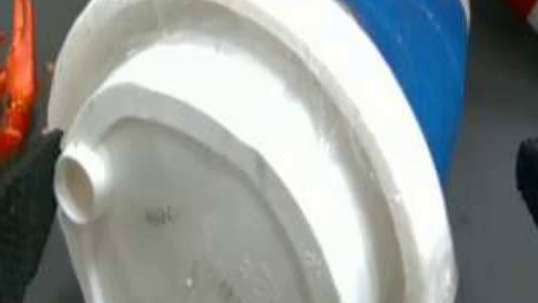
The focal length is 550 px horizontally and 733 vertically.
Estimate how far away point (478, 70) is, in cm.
20.9
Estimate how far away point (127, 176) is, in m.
0.108
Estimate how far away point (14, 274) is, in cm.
10.1
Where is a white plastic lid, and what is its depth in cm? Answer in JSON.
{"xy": [252, 216], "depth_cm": 9.7}
